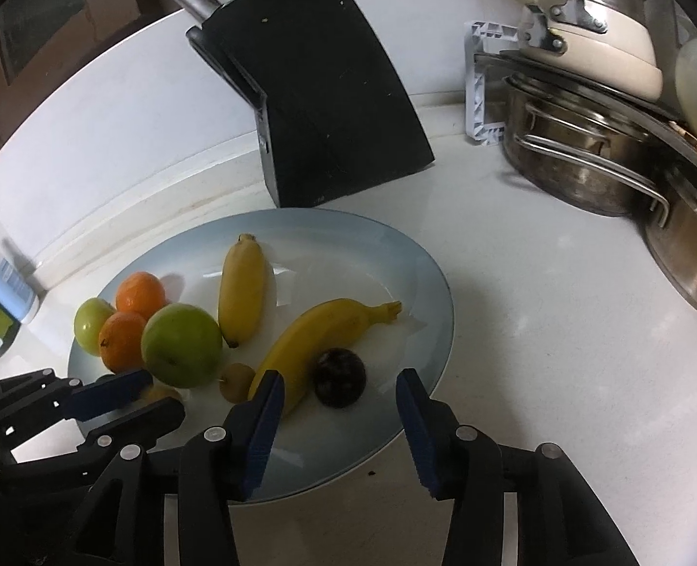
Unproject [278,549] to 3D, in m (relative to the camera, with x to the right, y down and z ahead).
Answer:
(-0.033, 0.130, 0.100)

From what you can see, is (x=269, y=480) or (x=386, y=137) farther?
(x=386, y=137)

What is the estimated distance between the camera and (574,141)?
0.192 meters

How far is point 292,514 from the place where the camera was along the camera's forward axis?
0.113 m

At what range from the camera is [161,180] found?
304 millimetres

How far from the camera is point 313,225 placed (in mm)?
229

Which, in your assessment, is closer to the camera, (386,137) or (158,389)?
(158,389)

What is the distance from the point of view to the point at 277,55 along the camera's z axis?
170 mm

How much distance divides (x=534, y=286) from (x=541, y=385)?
0.074m

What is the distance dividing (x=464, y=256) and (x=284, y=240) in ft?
0.459

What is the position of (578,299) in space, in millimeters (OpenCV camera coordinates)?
(165, 9, 168)

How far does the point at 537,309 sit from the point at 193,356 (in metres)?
0.212

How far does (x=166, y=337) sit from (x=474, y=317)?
0.181 meters

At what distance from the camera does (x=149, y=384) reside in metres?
0.135

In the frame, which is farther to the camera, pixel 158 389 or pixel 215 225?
pixel 215 225

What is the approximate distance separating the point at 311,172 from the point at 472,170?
17.7cm

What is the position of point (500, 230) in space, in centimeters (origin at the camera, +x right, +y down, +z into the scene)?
(12.7, -4.5, 22.5)

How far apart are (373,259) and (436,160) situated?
0.191 meters

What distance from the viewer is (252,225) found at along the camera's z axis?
245 mm

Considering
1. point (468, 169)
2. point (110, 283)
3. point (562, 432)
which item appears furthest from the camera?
point (468, 169)

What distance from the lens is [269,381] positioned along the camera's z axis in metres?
0.101

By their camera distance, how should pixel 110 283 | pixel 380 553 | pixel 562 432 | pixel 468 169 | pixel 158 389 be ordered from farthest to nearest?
pixel 468 169
pixel 110 283
pixel 158 389
pixel 562 432
pixel 380 553

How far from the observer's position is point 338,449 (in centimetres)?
12.2
